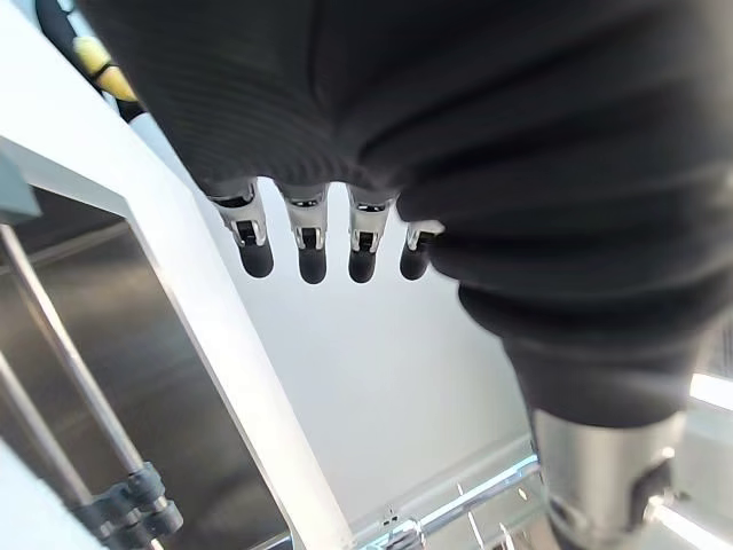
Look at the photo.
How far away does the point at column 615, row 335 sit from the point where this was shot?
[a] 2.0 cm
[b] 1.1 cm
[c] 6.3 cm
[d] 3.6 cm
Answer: c
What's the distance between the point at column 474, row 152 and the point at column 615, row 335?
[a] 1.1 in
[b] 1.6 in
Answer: b
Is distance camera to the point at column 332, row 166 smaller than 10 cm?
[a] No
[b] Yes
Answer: b
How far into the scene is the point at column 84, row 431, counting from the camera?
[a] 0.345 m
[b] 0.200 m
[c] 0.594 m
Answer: b
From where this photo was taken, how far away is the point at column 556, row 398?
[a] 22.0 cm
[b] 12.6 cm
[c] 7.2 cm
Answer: c
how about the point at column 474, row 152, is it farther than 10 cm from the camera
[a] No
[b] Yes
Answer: a
